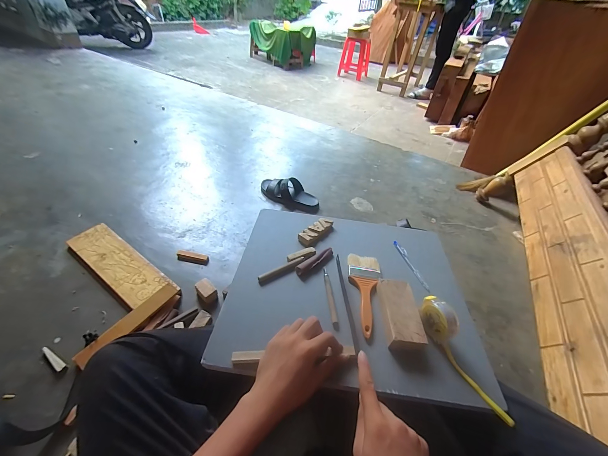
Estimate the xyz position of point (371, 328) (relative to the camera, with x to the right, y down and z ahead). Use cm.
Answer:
(11.8, 17.6, 46.8)

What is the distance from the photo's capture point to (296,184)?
119.2 centimetres

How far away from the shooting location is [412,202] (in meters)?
1.253

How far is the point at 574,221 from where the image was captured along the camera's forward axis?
2.376 feet

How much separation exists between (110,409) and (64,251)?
0.663 m

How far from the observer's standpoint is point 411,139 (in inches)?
99.93

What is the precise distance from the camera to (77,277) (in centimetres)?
76.6

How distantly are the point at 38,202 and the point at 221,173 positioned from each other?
2.187 ft

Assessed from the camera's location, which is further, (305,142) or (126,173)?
(305,142)

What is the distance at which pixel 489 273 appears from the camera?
0.973 m

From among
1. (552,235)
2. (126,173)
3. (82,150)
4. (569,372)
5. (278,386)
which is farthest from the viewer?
(82,150)

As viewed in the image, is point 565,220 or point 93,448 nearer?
point 93,448

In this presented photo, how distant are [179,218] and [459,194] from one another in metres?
1.308

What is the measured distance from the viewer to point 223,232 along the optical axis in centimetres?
97.2

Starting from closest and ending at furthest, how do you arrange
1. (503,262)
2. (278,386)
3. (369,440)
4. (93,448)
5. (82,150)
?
1. (369,440)
2. (278,386)
3. (93,448)
4. (503,262)
5. (82,150)

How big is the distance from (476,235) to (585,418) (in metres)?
0.772

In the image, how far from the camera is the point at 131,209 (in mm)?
1024

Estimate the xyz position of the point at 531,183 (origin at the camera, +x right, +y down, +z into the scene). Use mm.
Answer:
(879, -175, 1031)

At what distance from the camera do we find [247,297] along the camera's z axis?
19.90 inches

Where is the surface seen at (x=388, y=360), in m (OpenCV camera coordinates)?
(0.139, 0.217, 0.437)

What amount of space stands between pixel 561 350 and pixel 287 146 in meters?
1.438

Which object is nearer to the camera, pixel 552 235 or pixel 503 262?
pixel 552 235

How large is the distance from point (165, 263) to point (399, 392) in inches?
29.08
